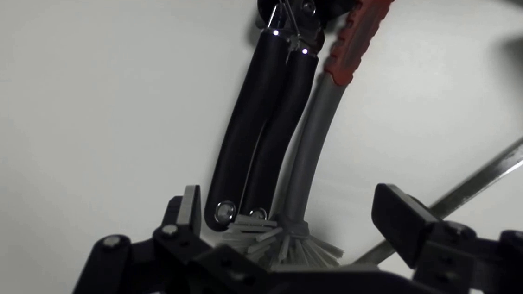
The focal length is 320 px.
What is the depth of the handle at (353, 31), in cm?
21.3
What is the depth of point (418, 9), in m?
0.215
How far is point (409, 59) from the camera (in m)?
0.215
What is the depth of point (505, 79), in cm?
20.2
